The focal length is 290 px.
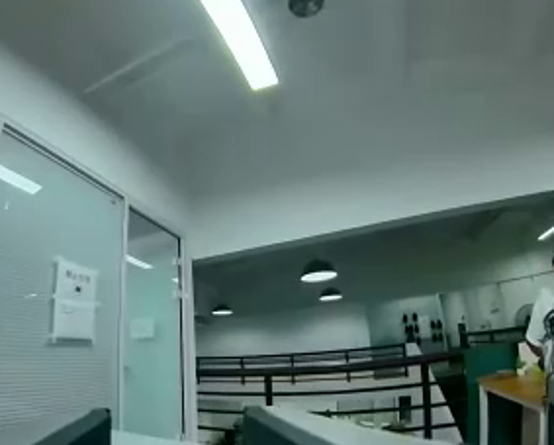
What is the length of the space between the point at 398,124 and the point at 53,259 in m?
3.13

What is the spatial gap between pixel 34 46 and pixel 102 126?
2.514 feet

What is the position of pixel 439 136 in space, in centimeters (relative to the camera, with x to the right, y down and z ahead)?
(154.6, -81.5, 282.9)

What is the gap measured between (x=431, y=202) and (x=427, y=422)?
178.5cm

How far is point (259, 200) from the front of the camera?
9.971ft

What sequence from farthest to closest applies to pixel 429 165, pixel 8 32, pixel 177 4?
pixel 429 165, pixel 177 4, pixel 8 32

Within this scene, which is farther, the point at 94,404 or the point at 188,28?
the point at 188,28

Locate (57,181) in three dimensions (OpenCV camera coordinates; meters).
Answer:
(-1.267, -0.293, 1.439)

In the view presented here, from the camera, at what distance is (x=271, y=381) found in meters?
2.48

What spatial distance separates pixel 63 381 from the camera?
3.739 ft

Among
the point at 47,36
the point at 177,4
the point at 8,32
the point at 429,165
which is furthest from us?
the point at 429,165

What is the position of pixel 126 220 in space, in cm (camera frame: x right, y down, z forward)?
(-109.9, -3.8, 200.1)

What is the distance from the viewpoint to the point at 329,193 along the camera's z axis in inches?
114.07

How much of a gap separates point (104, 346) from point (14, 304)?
680mm

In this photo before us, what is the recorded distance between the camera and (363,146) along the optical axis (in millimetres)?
2974

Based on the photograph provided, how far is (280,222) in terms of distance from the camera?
2.91m

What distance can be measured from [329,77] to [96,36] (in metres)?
2.19

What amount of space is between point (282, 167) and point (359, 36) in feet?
4.67

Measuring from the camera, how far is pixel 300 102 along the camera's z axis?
331.4 cm

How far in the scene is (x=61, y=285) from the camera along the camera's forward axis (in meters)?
1.30

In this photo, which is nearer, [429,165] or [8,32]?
[8,32]

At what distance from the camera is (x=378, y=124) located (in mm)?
3007

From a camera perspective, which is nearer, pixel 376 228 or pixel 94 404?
pixel 94 404
